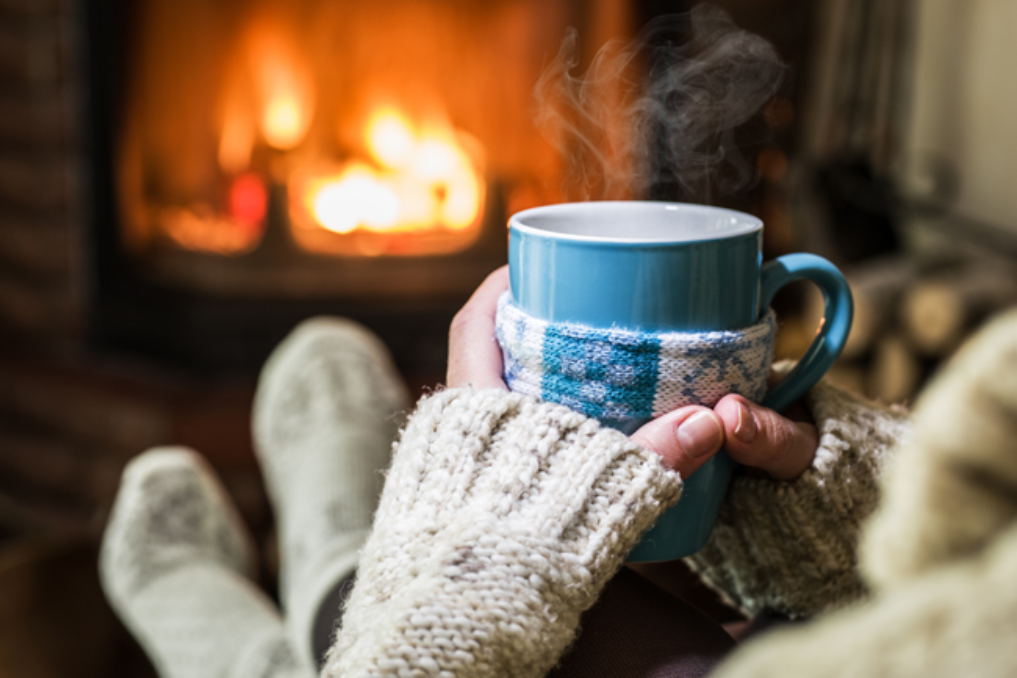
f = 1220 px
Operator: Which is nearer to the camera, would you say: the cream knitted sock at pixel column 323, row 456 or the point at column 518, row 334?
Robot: the point at column 518, row 334
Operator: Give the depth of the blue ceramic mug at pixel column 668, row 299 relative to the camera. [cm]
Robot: 42.6 centimeters
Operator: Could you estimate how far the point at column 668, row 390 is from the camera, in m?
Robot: 0.433 meters
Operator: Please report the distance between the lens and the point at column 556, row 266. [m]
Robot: 0.433 meters
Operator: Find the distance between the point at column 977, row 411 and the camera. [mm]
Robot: 286 millimeters
